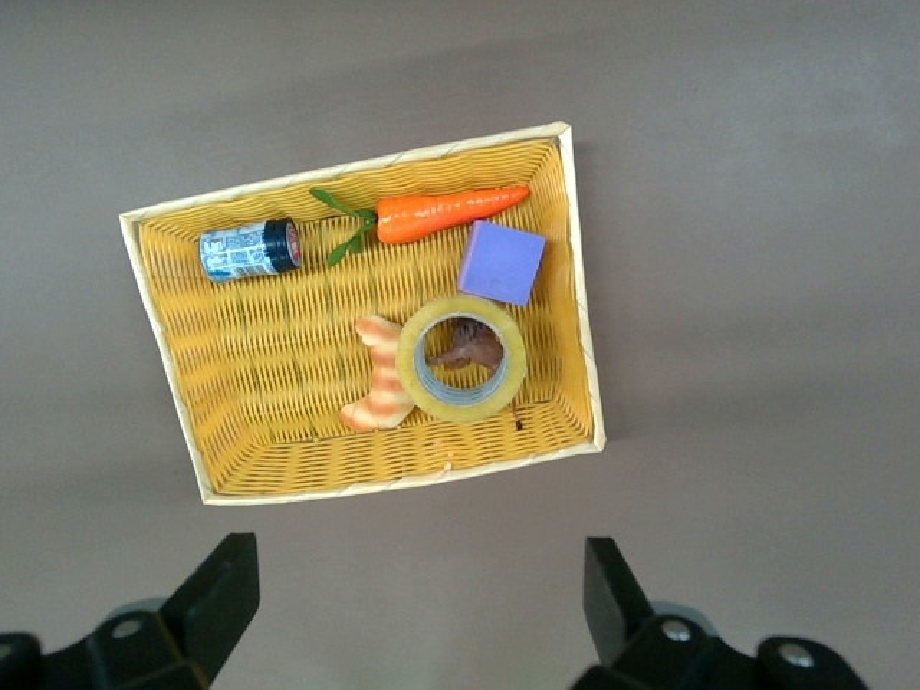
Should I tell someone to clear more table space for the tape than for the yellow basket at (266, 355)? no
From one position equally far from both, which of the tape or the yellow basket at (266, 355) would only fit entirely in the frame at a wider zoom? the yellow basket
